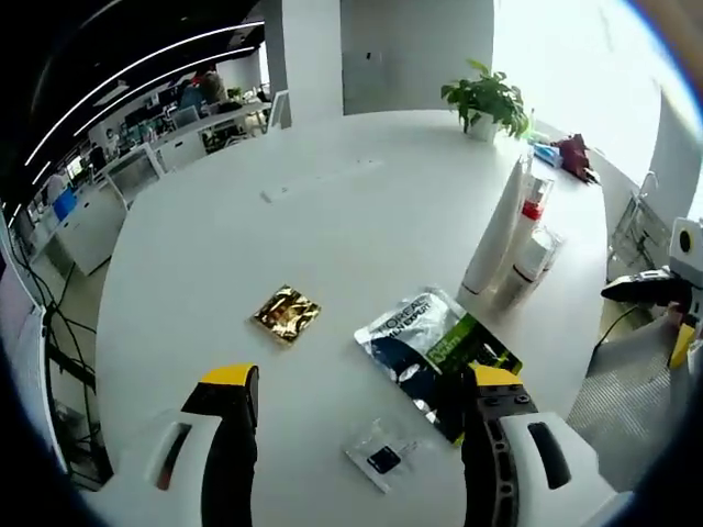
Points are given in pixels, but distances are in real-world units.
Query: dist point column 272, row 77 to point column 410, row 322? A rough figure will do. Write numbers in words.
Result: Three hundred nine centimetres
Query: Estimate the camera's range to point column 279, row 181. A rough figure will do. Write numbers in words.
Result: Forty-eight centimetres
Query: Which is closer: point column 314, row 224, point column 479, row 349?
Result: Point column 479, row 349
